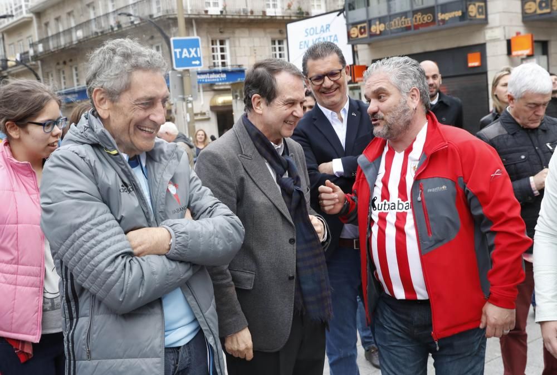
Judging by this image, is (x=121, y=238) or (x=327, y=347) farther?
(x=327, y=347)

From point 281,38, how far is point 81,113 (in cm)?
2990

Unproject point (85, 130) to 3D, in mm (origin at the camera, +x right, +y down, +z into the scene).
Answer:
(-720, -212, 2000)

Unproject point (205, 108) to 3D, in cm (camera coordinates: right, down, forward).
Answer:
(-410, -442, 2997)

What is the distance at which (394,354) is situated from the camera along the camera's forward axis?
2.68 meters

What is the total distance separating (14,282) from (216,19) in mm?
29745

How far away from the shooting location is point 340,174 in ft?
10.6

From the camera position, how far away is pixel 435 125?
2633 millimetres

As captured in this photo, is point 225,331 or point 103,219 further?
point 225,331

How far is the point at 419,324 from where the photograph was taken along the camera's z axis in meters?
2.56

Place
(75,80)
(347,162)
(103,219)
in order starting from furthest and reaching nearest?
(75,80) → (347,162) → (103,219)

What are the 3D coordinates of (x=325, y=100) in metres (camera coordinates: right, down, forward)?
(0.29, -0.55, 3.39)

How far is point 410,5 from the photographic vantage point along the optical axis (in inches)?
715

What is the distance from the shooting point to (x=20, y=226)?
2.46 meters

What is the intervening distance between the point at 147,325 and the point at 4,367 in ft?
3.39

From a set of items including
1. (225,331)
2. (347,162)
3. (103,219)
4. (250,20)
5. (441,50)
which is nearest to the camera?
(103,219)

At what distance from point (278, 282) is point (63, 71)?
4136 centimetres

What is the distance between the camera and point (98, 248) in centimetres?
182

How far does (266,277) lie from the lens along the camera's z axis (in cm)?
262

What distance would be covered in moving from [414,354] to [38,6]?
45202 millimetres

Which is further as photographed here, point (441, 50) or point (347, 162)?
point (441, 50)

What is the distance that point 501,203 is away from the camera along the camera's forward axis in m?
2.38

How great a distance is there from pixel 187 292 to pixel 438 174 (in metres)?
1.25
